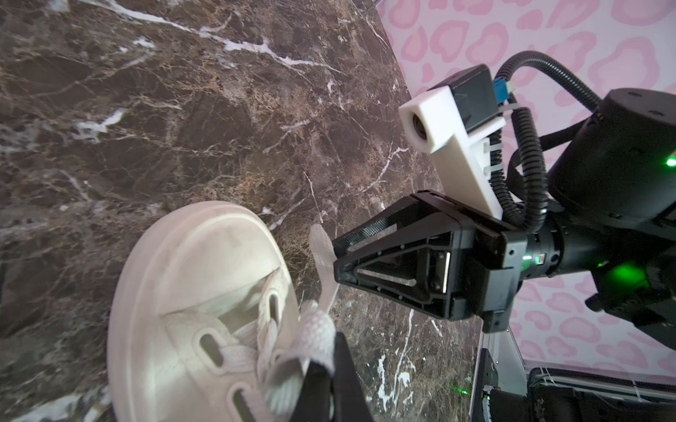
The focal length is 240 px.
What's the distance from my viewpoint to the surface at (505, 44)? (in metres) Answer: About 0.471 metres.
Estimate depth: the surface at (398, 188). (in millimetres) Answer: Somewhere near 397 millimetres.
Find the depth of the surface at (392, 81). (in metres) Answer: About 0.487 metres from the camera.
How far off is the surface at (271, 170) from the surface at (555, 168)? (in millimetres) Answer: About 222 millimetres apart.
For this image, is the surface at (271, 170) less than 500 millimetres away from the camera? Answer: yep
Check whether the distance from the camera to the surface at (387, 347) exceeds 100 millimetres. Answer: yep
